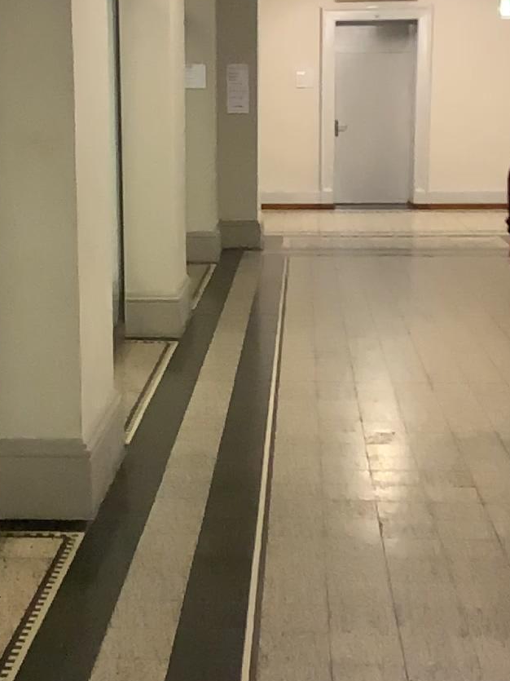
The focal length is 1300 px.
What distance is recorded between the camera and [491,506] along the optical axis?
4856mm

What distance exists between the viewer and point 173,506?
4.84m

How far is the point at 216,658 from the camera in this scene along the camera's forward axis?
3589 mm

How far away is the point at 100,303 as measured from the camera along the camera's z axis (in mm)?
4735

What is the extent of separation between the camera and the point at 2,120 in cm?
447

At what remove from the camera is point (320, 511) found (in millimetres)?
4774

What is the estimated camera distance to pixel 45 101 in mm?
4465

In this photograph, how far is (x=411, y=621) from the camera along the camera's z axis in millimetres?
3826
